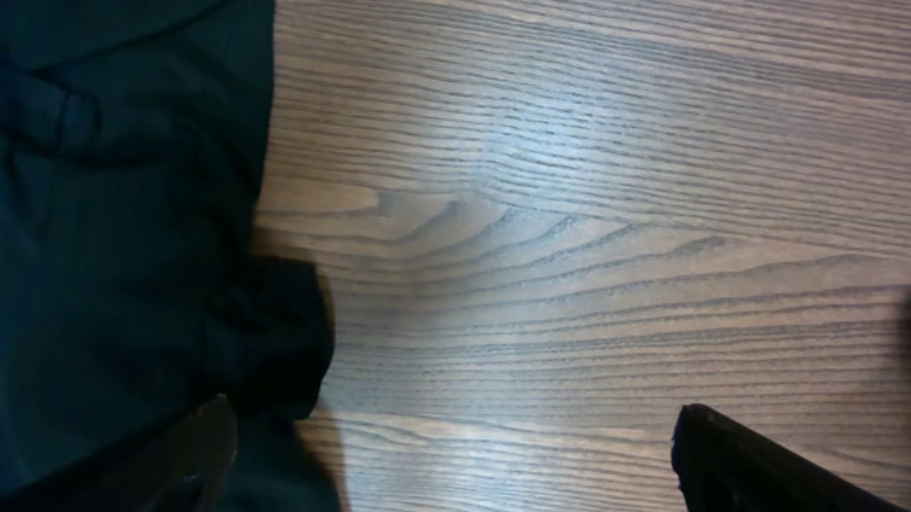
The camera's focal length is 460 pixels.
Prompt: Would moving the gripper 0.089 m in its pointing direction leave it still before the black garment at (x=116, y=214)? Yes or no?
Response: Yes

Prompt: Is it a move to the right to line the TCP up with the black garment at (x=116, y=214)? Yes or no?
Response: No

